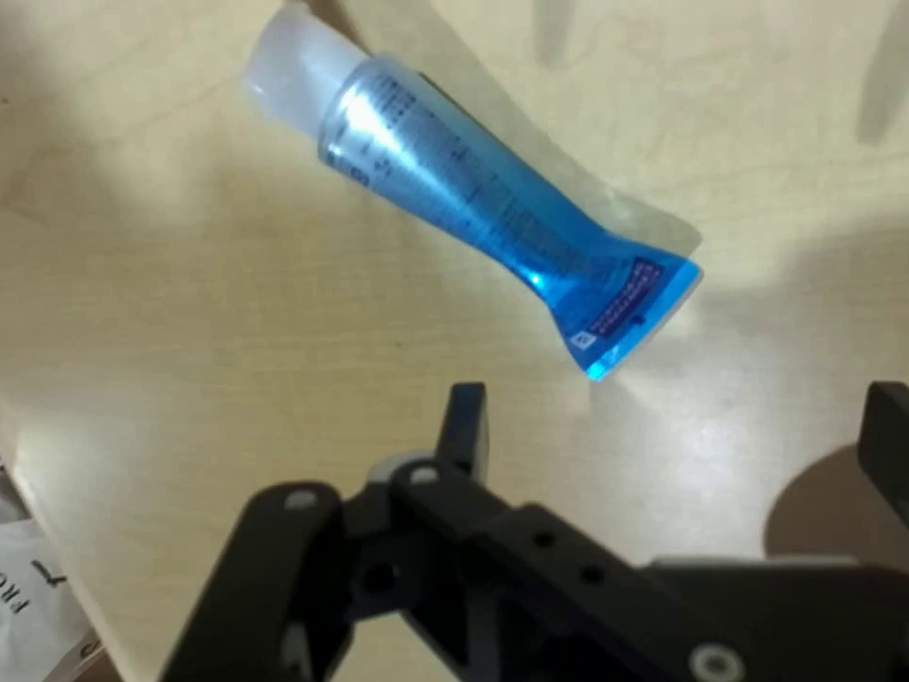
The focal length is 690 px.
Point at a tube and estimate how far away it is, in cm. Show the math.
Location: (403, 143)
Opposite edges: (253, 53), (655, 330)
Apparent span = sqrt((655 - 253)^2 + (330 - 53)^2) = 488 px
Real span ≈ 15.0 cm
Distance from the camera = focal length * real span / apparent span = 690 * 15.0 / 488 = 21.2 cm
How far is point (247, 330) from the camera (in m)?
0.294
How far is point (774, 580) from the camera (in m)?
0.094
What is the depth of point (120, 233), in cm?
28.8
